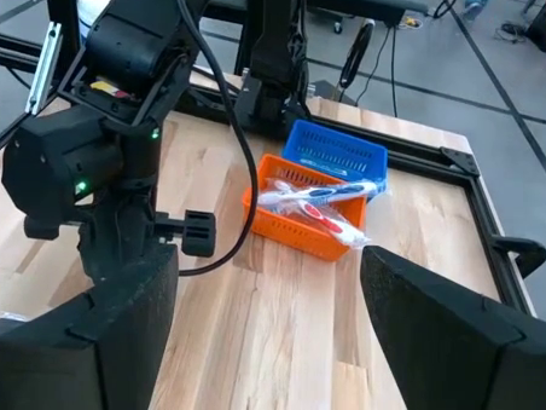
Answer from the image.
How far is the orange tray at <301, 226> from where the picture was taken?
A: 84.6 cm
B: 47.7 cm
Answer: B
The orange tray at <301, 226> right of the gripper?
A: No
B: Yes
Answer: B
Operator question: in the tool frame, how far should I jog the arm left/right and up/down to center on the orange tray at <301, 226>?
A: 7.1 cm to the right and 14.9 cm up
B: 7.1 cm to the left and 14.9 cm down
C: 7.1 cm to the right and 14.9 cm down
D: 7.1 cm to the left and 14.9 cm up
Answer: C
